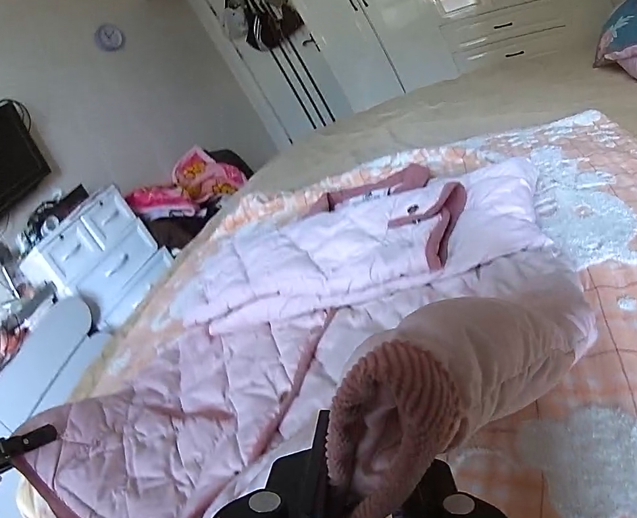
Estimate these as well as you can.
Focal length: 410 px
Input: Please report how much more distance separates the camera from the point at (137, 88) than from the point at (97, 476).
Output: 212cm
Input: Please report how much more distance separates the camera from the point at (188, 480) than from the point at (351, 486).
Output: 23cm
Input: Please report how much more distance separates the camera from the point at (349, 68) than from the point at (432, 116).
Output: 146cm
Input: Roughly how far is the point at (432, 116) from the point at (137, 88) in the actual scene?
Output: 218cm
